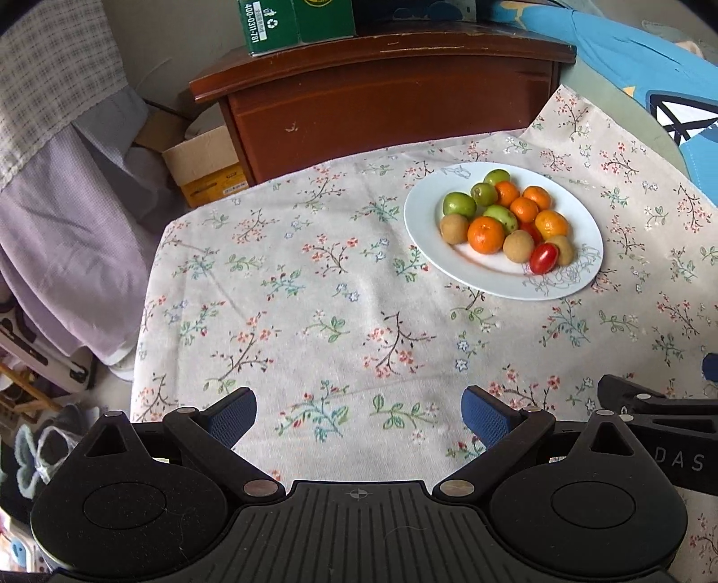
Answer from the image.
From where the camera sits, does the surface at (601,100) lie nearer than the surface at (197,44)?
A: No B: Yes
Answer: B
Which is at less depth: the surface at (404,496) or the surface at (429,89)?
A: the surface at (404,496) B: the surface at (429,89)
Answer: A
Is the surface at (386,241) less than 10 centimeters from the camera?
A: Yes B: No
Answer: B
